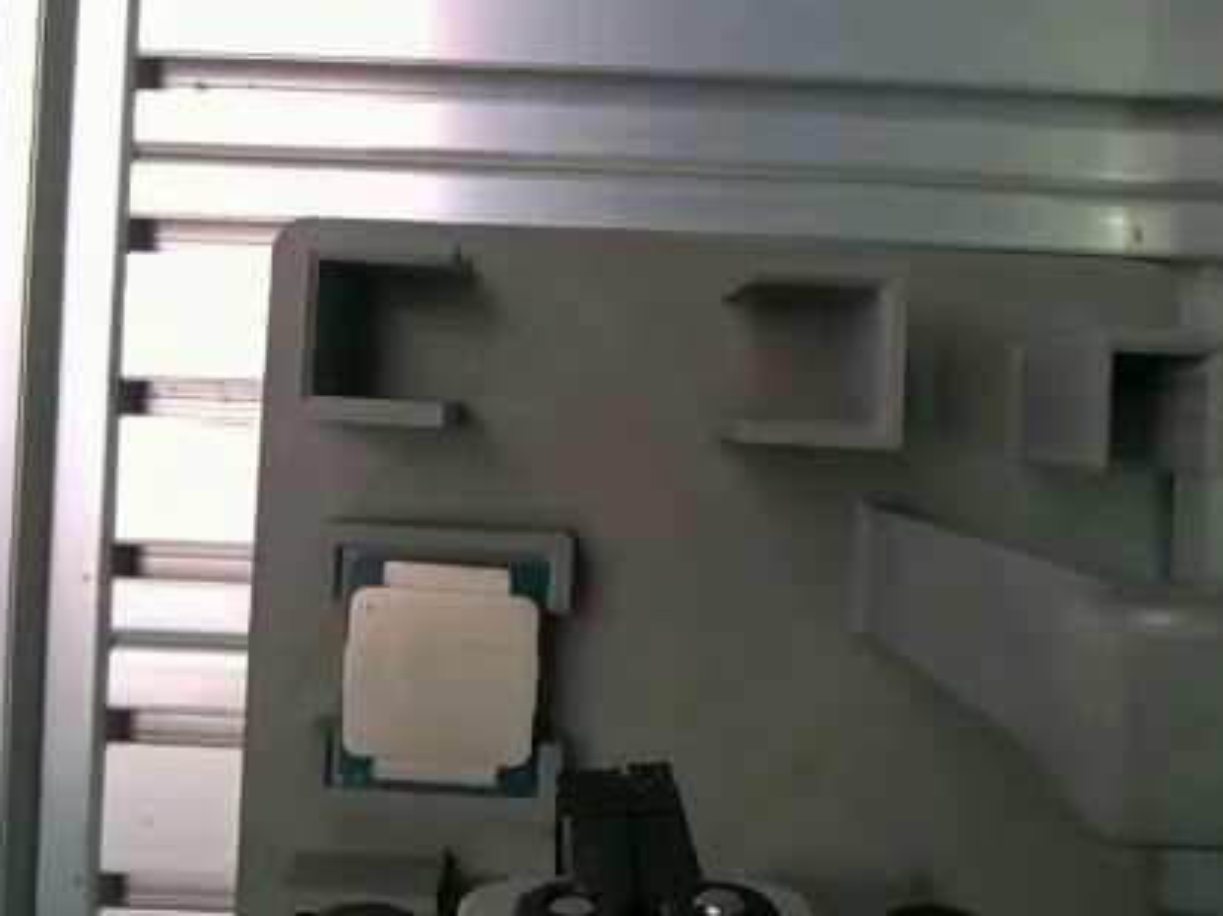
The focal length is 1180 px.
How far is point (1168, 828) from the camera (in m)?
0.138
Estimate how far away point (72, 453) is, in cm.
28.6
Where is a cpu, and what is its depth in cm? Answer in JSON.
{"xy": [444, 681], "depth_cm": 26.3}
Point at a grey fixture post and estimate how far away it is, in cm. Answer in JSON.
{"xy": [1088, 675], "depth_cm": 14.3}
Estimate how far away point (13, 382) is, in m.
0.285
